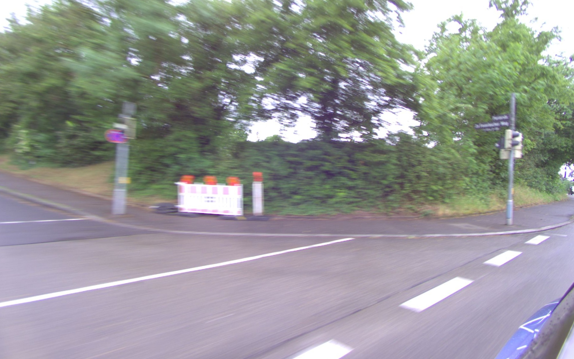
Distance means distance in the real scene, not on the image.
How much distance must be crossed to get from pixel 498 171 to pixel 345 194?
37.7 feet

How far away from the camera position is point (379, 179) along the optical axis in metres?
10.5

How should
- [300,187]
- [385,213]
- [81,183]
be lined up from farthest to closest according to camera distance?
1. [81,183]
2. [300,187]
3. [385,213]

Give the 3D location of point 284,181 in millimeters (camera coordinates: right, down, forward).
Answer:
(-73, 56, 10619)

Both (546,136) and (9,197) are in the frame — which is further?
(546,136)

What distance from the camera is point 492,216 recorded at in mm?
11307

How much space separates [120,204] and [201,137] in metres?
3.91

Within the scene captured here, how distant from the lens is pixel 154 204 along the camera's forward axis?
10764mm

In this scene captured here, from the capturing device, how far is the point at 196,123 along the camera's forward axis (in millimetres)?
12953

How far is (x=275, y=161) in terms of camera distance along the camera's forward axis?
1039 centimetres

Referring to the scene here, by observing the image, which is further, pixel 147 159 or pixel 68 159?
pixel 68 159

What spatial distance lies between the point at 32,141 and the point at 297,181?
18.0 meters

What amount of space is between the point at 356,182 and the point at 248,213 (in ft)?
12.4

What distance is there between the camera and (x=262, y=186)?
404 inches

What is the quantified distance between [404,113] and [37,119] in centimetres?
2054

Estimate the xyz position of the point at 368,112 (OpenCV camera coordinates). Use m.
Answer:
(2.70, -2.12, 10.08)

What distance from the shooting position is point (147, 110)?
11643 millimetres

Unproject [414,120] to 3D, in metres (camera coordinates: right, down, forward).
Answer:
(5.04, -2.23, 11.99)

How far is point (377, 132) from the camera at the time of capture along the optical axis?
10.7m

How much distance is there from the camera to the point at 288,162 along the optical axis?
10908 millimetres

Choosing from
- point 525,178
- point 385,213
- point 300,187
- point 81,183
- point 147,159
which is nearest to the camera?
point 385,213

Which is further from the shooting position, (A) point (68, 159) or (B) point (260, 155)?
(A) point (68, 159)

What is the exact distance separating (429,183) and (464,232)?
3407mm
